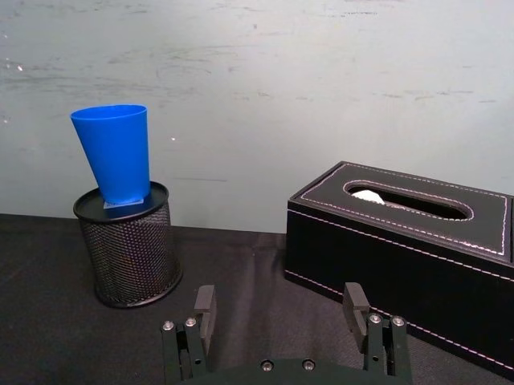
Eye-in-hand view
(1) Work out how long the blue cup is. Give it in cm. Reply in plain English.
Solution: From one end to the other, the blue cup is roughly 9.3 centimeters.
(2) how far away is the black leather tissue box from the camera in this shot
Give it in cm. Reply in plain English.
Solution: The black leather tissue box is at a depth of 22.9 centimeters.
